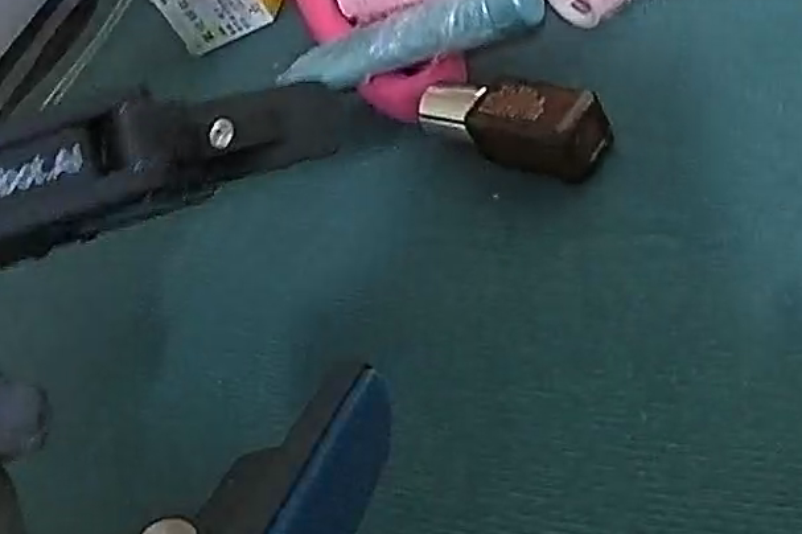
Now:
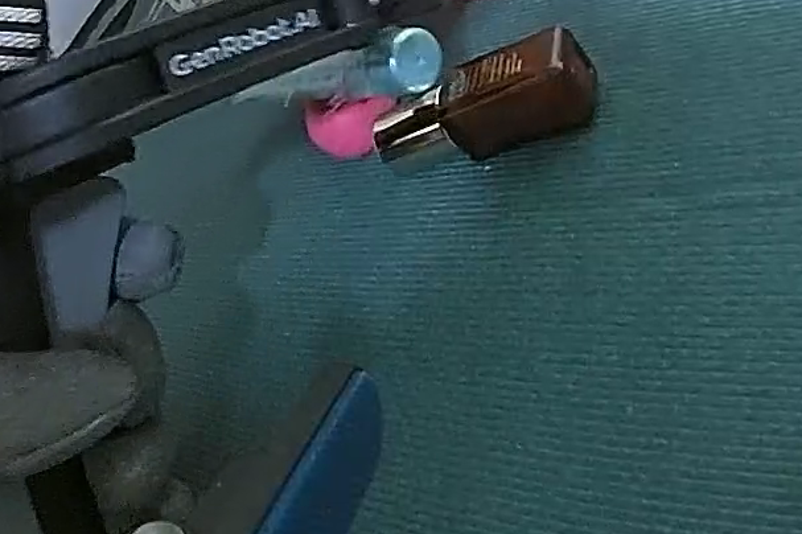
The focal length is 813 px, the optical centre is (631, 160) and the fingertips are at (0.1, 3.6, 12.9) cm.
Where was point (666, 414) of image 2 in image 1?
[676, 422]
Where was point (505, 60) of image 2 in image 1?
[525, 96]
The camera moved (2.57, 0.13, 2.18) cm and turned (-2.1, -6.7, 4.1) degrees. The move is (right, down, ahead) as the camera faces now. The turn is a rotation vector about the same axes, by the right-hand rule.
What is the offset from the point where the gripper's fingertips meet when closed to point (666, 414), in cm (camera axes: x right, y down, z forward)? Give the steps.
Match in image 1: (676, 422)
Lens distortion: small
With the camera's turn undone = (676, 422) rotated by (2.1, 6.7, -4.1) degrees = (789, 386)
Shift in x = 789 - 666 = 123 px
Pixels from centre = 789 - 631 = 158 px
Depth = (focal length * move right - pixels from centre * move ahead) / shift = (813 * 2.57 - 158 * 2.18) / 123 = (2089.41 - 344.44) / 123 = 1744.97 / 123 = 14.2 cm
Right of the camera ≈ 0.6 cm
Down from the camera ≈ 4.6 cm
Offset = (right, down, depth) - fingertips = (0.6, 4.6, 14.2) - (0.1, 3.6, 12.9) = (0.5, 1.0, 1.3) cm
Between the fingers? maybe
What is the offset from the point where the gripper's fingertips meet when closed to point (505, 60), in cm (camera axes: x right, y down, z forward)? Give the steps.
Match in image 1: (525, 96)
Lens distortion: small
With the camera's turn undone = (525, 96) rotated by (2.1, 6.7, -4.1) degrees = (615, 71)
Shift in x = 615 - 505 = 110 px
Pixels from centre = 615 - 631 = -16 px
Depth = (focal length * move right - pixels from centre * move ahead) / shift = (813 * 2.57 - (-16) * 2.18) / 110 = (2089.41 - (-34.88)) / 110 = 2124.29 / 110 = 19.3 cm
Right of the camera = (x - centre x) * depth / focal length = (505 - 631) * 19.3 / 813 = -3.0 cm
Down from the camera = (y - centre y) * depth / focal length = (60 - 160) * 19.3 / 813 = -2.4 cm
Offset = (right, down, depth) - fingertips = (-3.0, -2.4, 19.3) - (0.1, 3.6, 12.9) = (-3.1, -6.0, 6.4) cm
Between the fingers? no
